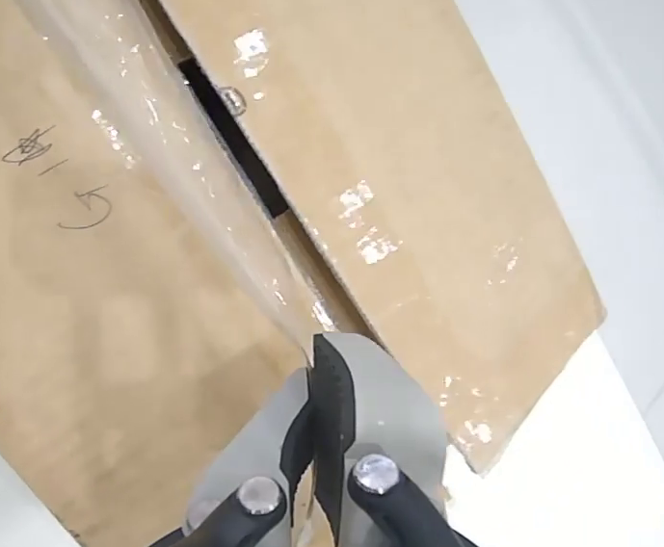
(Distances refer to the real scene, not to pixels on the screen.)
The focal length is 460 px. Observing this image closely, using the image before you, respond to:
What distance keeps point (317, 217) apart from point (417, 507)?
111 mm

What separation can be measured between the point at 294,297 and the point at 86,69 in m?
0.100

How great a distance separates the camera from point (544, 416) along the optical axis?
40.2cm

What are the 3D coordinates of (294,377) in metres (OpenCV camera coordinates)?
(-0.010, 0.027, 0.114)

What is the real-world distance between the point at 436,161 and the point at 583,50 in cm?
134.9

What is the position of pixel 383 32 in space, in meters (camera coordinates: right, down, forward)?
(0.019, -0.090, 0.190)

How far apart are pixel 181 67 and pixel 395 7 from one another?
0.088 meters

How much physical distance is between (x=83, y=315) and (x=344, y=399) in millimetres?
100

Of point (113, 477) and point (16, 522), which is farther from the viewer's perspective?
point (16, 522)

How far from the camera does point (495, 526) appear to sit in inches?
14.83

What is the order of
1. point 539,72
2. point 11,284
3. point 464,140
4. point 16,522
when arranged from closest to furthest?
point 11,284
point 464,140
point 16,522
point 539,72

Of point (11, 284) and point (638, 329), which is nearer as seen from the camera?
point (11, 284)

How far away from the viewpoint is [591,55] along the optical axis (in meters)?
1.272

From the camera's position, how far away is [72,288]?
0.149 meters

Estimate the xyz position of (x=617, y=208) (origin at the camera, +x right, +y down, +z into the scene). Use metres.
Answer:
(0.749, -0.164, 1.237)

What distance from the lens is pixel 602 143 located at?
4.092 ft

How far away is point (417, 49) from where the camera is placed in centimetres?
19.5

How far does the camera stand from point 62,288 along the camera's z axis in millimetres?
149

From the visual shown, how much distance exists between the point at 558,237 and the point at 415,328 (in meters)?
0.088

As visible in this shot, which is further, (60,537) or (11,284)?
(60,537)

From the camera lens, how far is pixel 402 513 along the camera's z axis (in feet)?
0.231

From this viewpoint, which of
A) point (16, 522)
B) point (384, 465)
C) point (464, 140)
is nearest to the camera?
point (384, 465)

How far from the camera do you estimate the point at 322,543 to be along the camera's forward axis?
165mm
